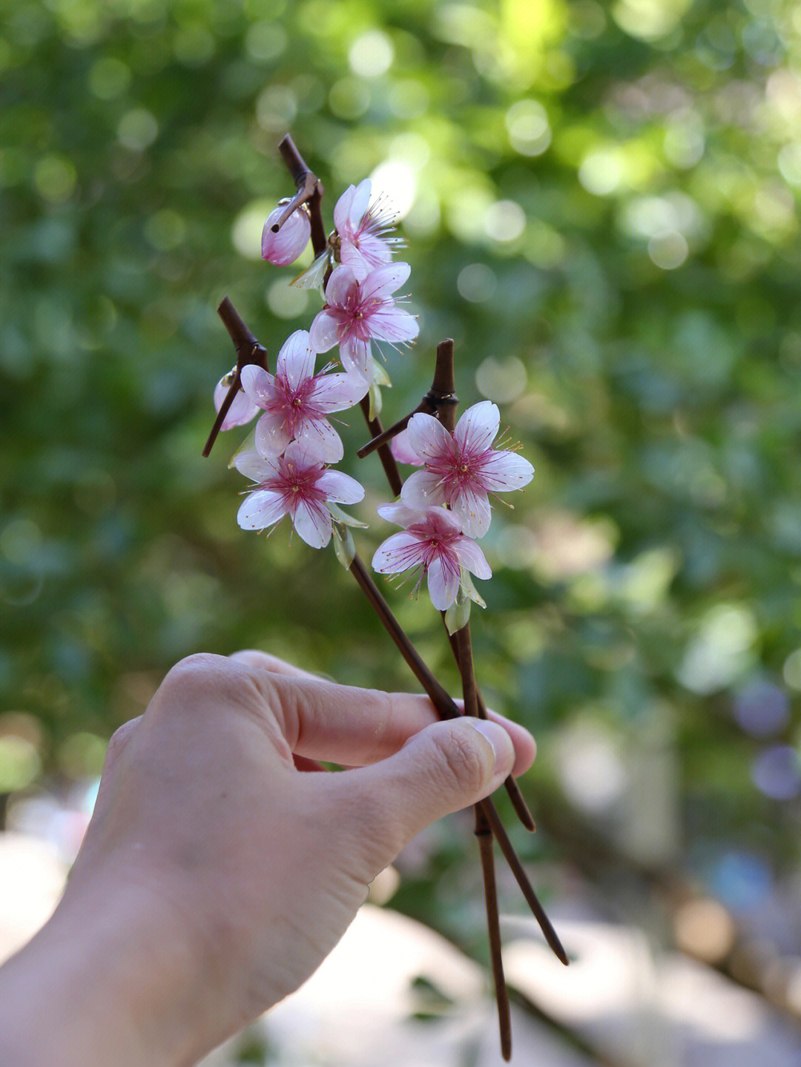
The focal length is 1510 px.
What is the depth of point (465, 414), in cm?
43.6
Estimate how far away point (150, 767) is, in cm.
44.5
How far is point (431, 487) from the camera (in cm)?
44.1
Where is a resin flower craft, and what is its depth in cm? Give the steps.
Location: (463, 466)
Edges: (409, 422), (503, 492)
Size in the image = √((503 - 409)² + (492 - 422)²) = 117 px
Real size ≈ 3.4 cm
Depth = focal length · real size / size in the image = 1510 · 3.4 / 117 = 43.9 cm
